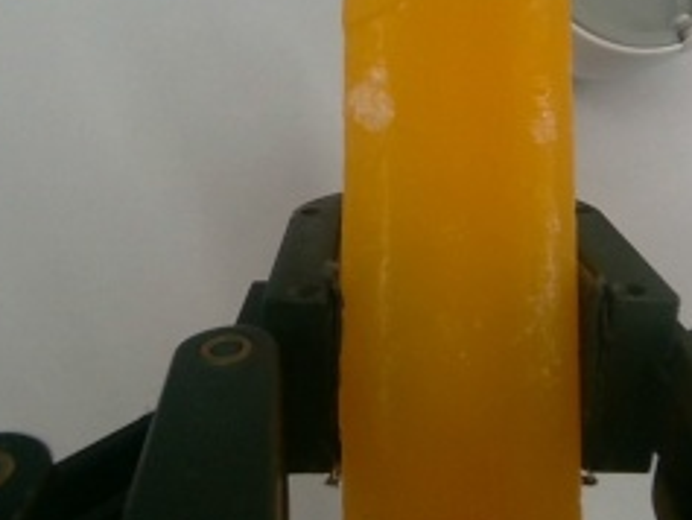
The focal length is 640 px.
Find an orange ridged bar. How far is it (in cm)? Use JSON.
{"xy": [459, 243], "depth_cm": 8.0}
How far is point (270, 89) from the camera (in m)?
0.22
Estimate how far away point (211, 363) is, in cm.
6.9
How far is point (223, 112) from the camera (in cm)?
21.7
